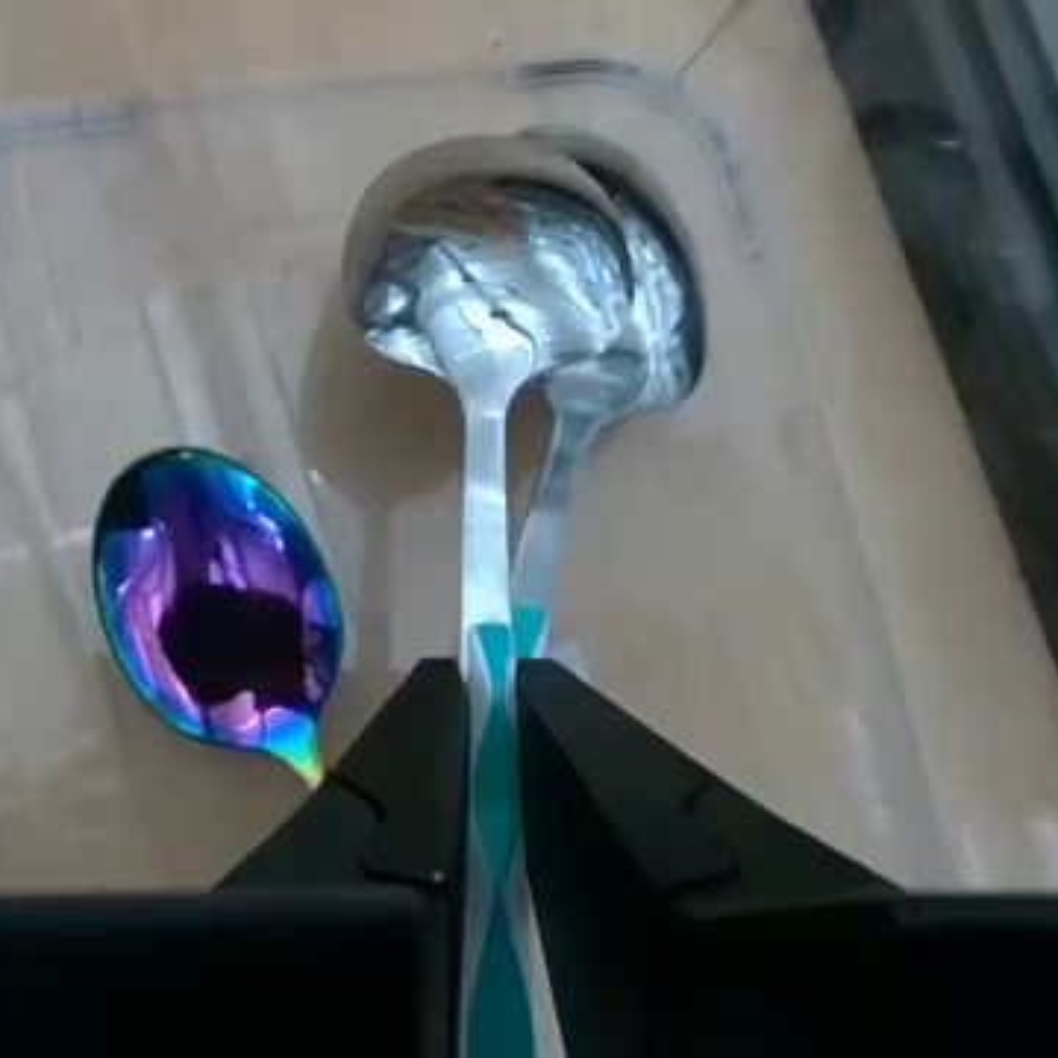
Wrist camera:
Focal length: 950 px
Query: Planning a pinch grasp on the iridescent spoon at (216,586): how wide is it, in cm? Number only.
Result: 3.3
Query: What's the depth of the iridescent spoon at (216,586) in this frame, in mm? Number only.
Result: 124
